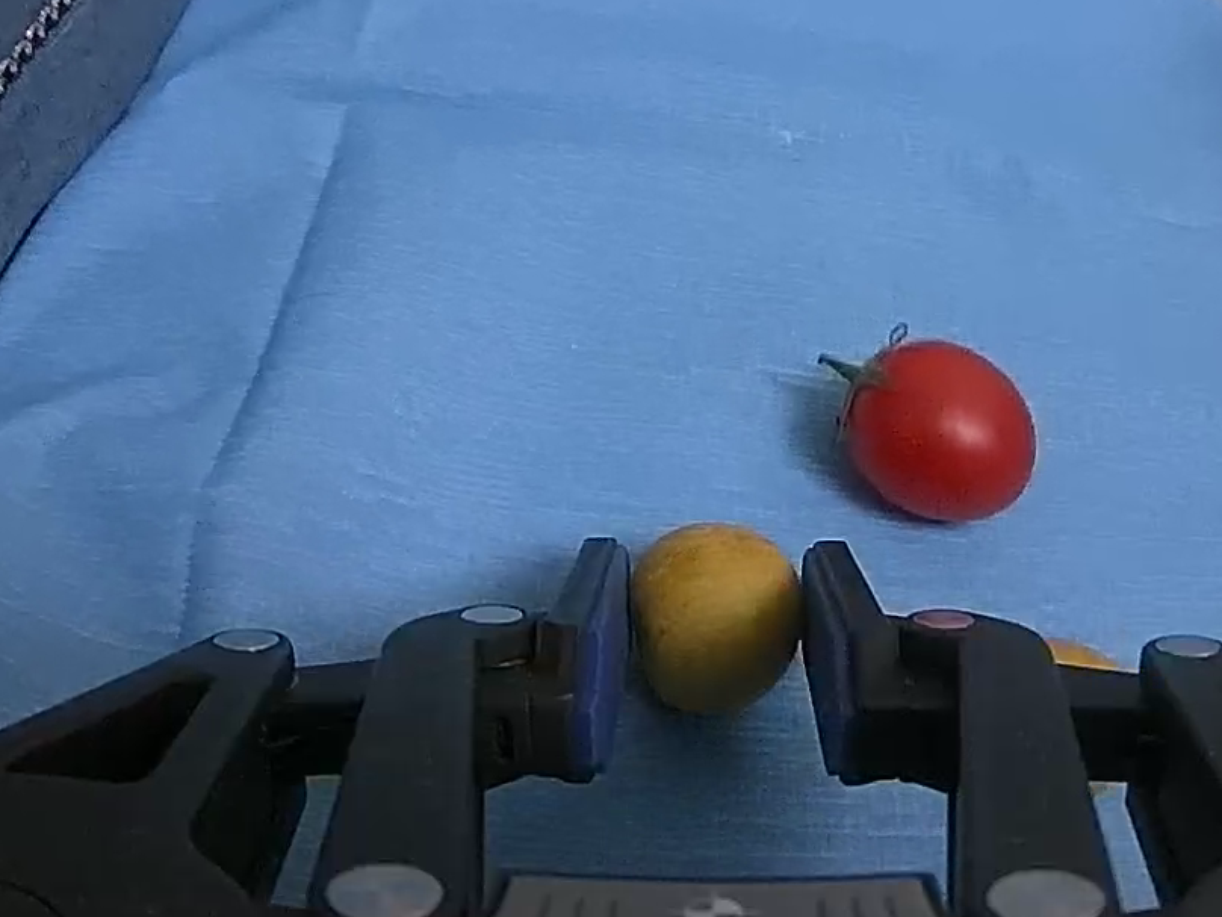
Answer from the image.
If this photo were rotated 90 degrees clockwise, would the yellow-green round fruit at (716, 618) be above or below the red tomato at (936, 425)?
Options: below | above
above
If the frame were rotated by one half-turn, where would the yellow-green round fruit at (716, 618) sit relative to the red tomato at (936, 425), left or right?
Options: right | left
right
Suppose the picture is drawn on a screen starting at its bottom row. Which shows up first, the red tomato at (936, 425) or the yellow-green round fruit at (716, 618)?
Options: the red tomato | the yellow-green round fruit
the yellow-green round fruit
